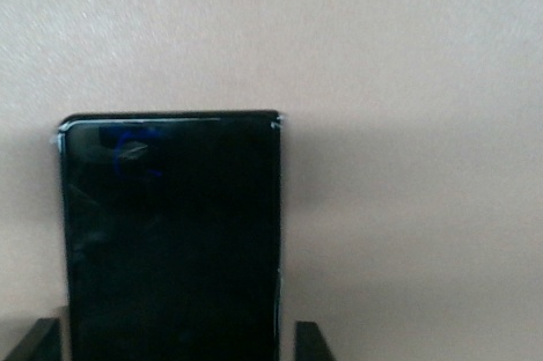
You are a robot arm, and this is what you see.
Input: Give the up/down error between the gripper's forward axis and the phone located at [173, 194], measured in the wrist camera view. Report lengths in cm.
Output: Up by 5.8 cm.
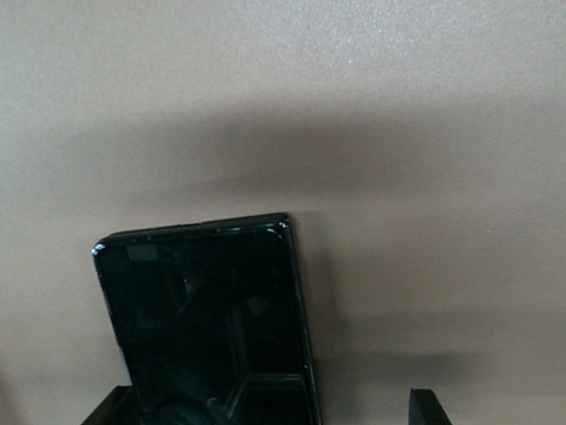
Input: Give the up/down error between the gripper's forward axis and the phone located at [204, 298], measured in the wrist camera view. Report lengths in cm.
Output: Up by 3.8 cm.
